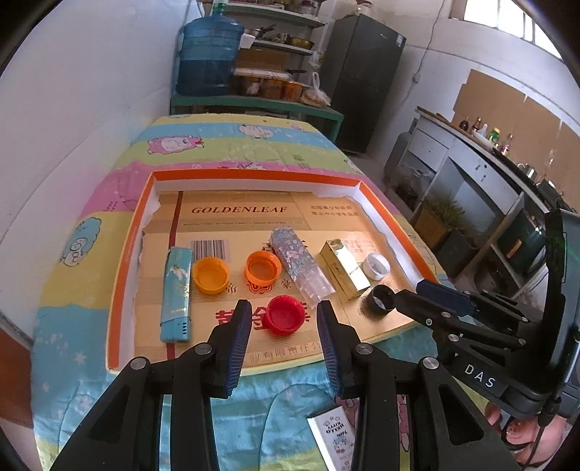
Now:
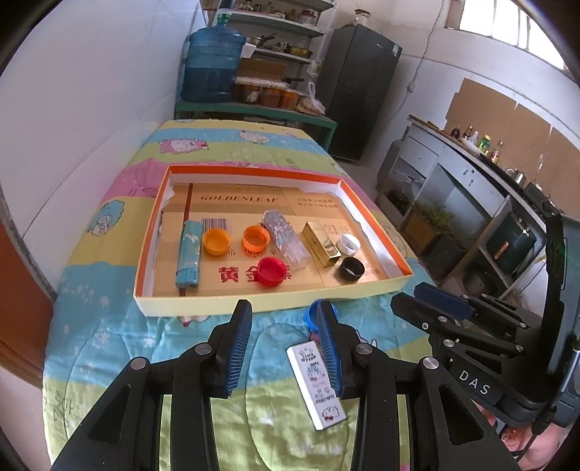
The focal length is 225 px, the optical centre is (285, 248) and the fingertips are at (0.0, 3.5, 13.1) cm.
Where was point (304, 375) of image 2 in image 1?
[330, 448]
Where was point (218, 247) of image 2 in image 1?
[214, 283]
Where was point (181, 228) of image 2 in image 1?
[166, 258]
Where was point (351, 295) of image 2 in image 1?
[381, 334]
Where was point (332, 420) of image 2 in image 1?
out of view
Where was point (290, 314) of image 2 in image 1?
[311, 372]
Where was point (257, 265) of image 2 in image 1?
[266, 307]
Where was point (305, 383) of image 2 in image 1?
[331, 457]
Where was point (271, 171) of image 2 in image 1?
[278, 173]
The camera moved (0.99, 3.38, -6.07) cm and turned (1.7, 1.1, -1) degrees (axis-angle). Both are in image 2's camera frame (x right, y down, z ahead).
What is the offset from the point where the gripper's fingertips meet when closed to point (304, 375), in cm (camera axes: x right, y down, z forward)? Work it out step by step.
Same point in image 1: (330, 448)
Lens distortion: too large to triangulate
Estimated depth: about 15.8 cm
Right of the camera: about 1.5 cm
Down from the camera: about 10.1 cm
From the fingertips = (right, down, depth) - fingertips = (1.5, 10.1, 15.8) - (0.0, 3.5, 13.1) = (1.5, 6.6, 2.7) cm
Is that point where the fingertips would close? no
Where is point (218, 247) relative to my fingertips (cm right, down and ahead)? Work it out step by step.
Same point in image 1: (214, 283)
Lens distortion: small
Without the rotation = (214, 283) rotated by (-1.7, -1.1, 1) degrees = (208, 289)
Parallax in y = 289 - 247 = 42 px
Pixels from centre = 289 - 248 = 41 px
Depth = (focal length * move down - pixels from centre * move ahead) / parallax = (225 * 3.38 - 41 * (-6.07)) / 42 = (760.5 - (-248.87)) / 42 = 1009.37 / 42 = 24.0 cm
Right of the camera: about -7.4 cm
Down from the camera: about -0.1 cm
From the fingertips = (right, down, depth) - fingertips = (-7.4, -0.1, 24.0) - (0.0, 3.5, 13.1) = (-7.4, -3.6, 10.9) cm
Is that point where the fingertips would close? no
